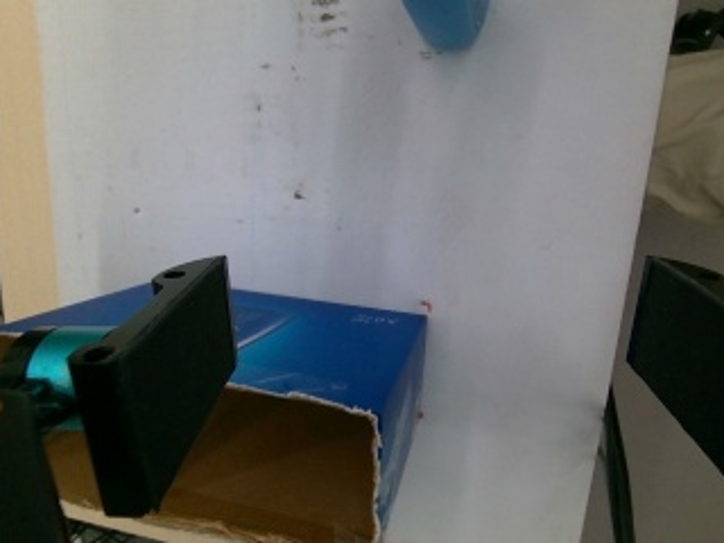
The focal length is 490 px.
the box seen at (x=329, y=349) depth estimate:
31.2 cm
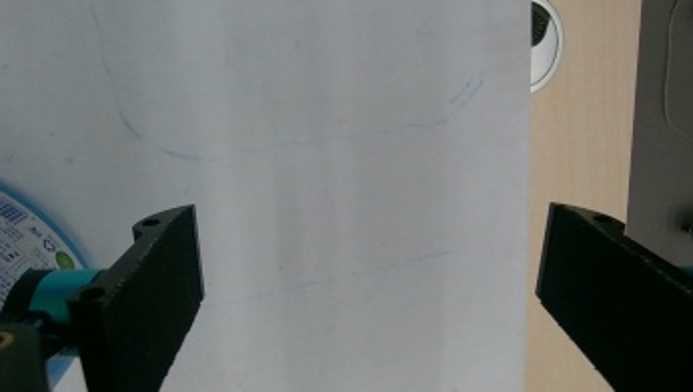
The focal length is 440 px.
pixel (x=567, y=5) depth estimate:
26.1 cm
